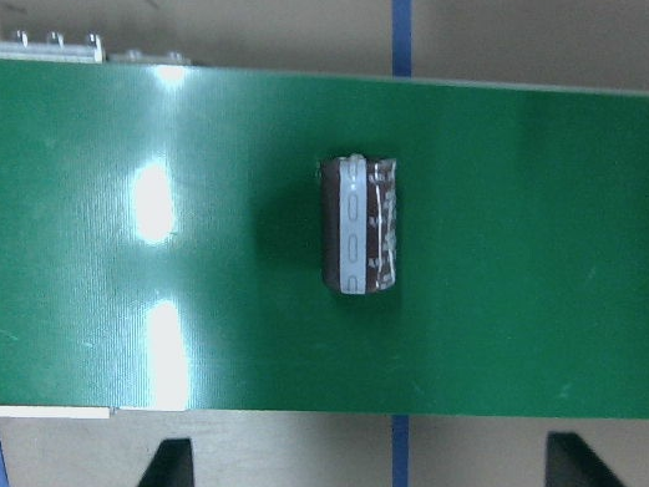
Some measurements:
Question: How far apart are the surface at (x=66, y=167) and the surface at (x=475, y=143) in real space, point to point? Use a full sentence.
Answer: distance from the surface at (x=66, y=167) to the surface at (x=475, y=143) is roughly 16.5 cm

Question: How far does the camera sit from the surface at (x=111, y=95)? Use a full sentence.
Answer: The surface at (x=111, y=95) appears at a camera distance of 22.3 cm.

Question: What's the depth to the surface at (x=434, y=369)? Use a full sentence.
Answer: The range from the camera to the surface at (x=434, y=369) is 25.6 cm.

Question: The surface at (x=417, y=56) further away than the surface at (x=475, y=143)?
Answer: Yep.

